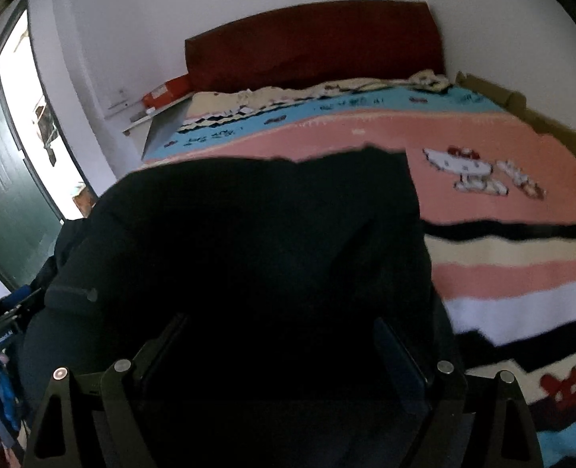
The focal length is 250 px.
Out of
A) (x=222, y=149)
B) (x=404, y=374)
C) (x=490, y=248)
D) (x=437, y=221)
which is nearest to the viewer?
(x=404, y=374)

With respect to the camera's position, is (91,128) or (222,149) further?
(91,128)

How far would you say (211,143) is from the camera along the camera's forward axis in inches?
32.31

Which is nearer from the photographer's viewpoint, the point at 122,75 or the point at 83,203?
the point at 122,75

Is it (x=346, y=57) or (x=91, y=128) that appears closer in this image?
(x=91, y=128)

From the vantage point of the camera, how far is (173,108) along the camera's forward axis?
122.1 centimetres

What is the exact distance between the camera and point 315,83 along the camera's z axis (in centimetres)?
114.7

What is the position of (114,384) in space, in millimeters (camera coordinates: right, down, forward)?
(-55, 46, 52)

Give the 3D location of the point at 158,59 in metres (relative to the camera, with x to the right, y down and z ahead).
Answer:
(-0.869, -1.217, 1.192)

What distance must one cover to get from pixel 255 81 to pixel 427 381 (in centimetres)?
145.8

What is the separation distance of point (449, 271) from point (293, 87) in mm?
1281

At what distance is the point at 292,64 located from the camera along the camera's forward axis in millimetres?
1099

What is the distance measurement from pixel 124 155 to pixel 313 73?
1128 mm

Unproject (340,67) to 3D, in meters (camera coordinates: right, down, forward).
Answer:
(0.281, -0.892, 1.075)

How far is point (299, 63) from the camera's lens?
3.581 ft

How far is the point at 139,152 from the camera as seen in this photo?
3.932 ft

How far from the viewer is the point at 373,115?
2.202 ft

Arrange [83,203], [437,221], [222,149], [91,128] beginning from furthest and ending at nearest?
[83,203] → [91,128] → [222,149] → [437,221]

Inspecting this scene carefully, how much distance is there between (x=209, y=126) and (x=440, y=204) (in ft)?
3.312

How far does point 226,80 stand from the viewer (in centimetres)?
119.0

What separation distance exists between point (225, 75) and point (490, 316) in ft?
4.991

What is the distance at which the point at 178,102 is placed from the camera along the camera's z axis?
1.207m

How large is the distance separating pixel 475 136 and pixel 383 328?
66.3cm
